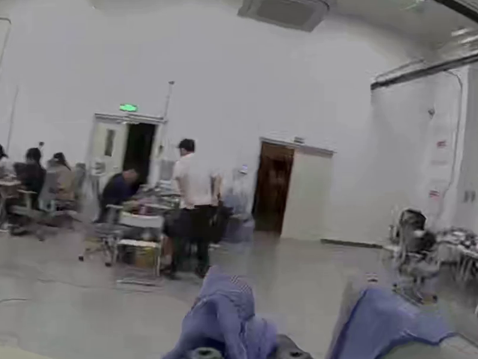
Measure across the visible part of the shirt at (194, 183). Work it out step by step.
Physical size ~ 61.2 cm
Edges: (185, 155), (201, 205)
Size in the image = sqrt((201 - 185)**2 + (205 - 155)**2) = 52 px
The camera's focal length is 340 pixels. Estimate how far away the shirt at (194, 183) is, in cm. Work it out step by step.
Distance from the camera = focal length * physical size / size in the image = 340 * 61.2 / 52 = 400.2 cm
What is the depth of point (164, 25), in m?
6.626
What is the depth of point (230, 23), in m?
6.833
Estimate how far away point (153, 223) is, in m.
3.431
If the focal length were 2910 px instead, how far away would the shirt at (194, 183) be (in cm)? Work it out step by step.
Distance from the camera = focal length * physical size / size in the image = 2910 * 61.2 / 52 = 3424.8 cm
